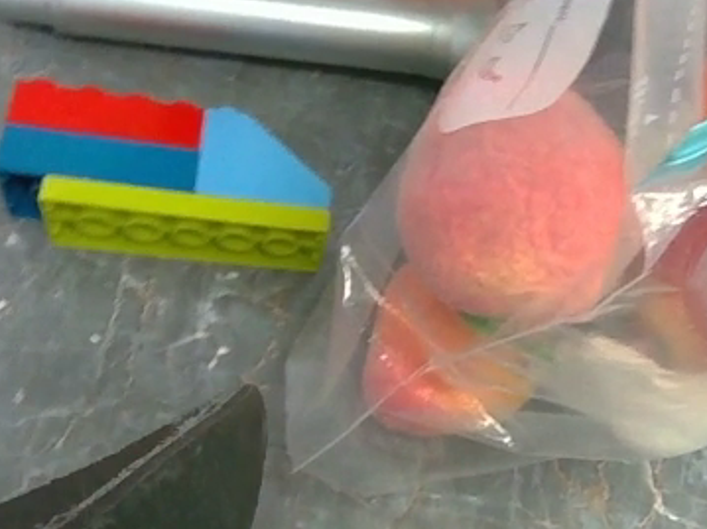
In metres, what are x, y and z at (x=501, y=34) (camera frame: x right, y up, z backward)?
(0.041, 0.064, -0.236)

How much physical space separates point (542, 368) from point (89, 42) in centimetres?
25.0

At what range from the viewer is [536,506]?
0.313 metres

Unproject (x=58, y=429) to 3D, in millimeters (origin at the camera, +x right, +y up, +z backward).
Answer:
(-95, -55, -303)

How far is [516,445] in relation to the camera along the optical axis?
0.862ft

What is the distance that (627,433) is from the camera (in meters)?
0.241

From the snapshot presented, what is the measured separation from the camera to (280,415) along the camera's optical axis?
0.317 metres

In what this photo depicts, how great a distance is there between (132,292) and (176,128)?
6.2cm

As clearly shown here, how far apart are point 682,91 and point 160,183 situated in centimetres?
19.7

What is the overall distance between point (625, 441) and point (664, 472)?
98mm

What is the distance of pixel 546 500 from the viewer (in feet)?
1.033

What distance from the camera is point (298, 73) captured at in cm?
39.3

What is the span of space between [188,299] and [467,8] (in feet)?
0.577

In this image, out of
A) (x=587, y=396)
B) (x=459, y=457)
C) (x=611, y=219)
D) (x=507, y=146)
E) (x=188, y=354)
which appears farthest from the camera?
(x=188, y=354)

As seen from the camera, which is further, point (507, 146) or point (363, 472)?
point (363, 472)

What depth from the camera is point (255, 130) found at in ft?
1.101

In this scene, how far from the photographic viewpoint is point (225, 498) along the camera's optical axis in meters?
0.132

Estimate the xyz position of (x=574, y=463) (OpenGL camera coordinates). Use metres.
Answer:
(0.087, -0.078, -0.324)

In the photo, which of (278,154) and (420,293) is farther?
(278,154)

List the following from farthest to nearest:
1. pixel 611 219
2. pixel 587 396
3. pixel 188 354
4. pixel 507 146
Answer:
pixel 188 354 > pixel 587 396 > pixel 507 146 > pixel 611 219

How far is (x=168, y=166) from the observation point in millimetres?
322

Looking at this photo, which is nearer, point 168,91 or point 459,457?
point 459,457
